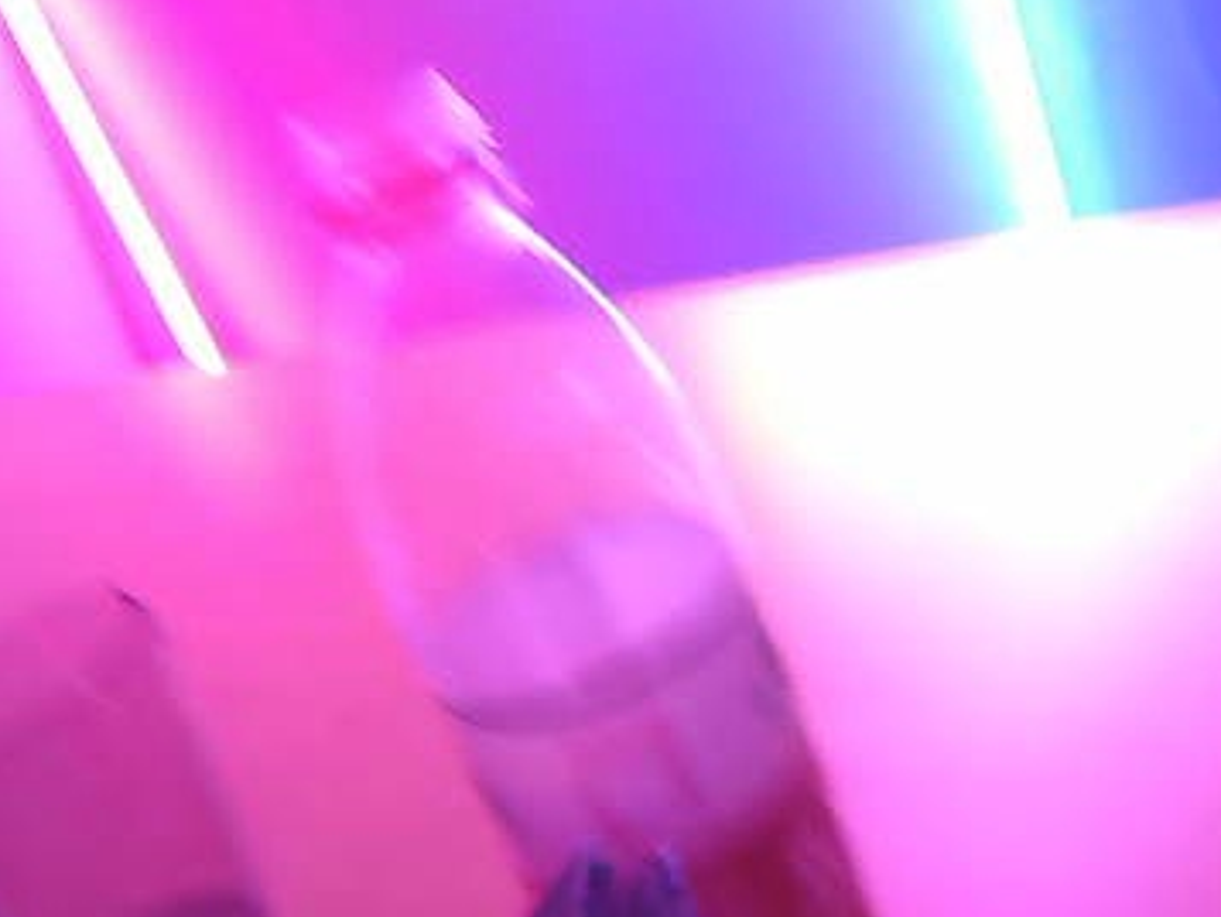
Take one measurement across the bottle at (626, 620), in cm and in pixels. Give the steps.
True size ≈ 5.9 cm
Endpoints: (434, 690), (740, 580)
Apparent size = √((740 − 434)² + (690 − 580)²) = 325 px
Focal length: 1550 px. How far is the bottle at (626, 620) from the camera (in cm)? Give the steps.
Depth = focal length × true size / apparent size = 1550 × 5.9 / 325 = 28.1 cm
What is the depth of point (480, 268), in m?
0.258
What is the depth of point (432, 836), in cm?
47.7
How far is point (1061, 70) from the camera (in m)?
1.927
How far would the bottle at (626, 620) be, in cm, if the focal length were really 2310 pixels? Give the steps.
Depth = focal length × true size / apparent size = 2310 × 5.9 / 325 = 41.9 cm
